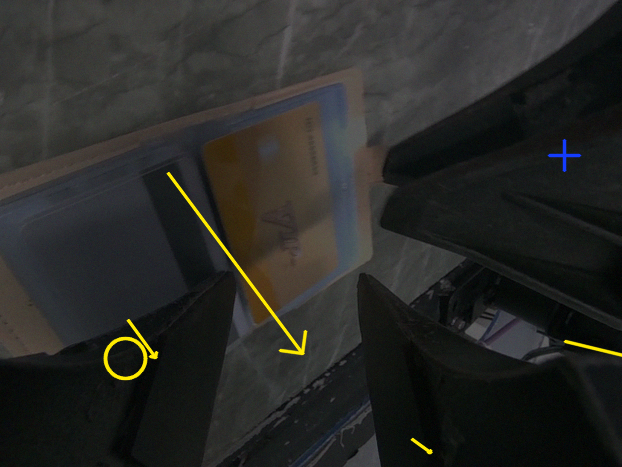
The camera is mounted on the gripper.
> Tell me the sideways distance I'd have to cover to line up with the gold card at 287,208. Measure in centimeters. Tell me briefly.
1.2 cm left, more or less.
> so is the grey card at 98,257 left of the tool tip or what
Yep.
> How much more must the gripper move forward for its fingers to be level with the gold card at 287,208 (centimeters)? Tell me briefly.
3.4 cm along the approach axis.
